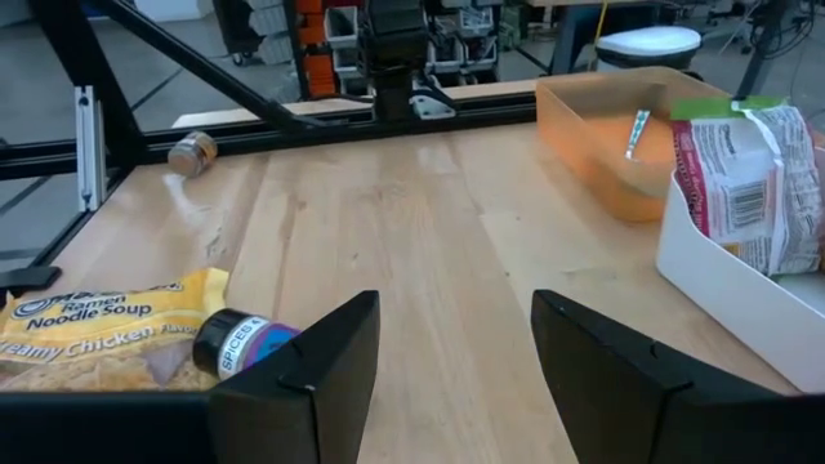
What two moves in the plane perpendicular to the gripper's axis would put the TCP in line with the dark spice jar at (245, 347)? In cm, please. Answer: The sideways and vertical offset from the gripper's axis to the dark spice jar at (245, 347) is 11.1 cm to the left and 9.3 cm down.
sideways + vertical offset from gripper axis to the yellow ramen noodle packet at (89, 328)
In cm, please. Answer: The gripper should go 21.7 cm to the left and 9.2 cm down.
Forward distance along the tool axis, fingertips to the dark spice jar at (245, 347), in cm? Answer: Close to 10.9 cm.
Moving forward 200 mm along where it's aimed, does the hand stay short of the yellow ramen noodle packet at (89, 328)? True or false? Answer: False
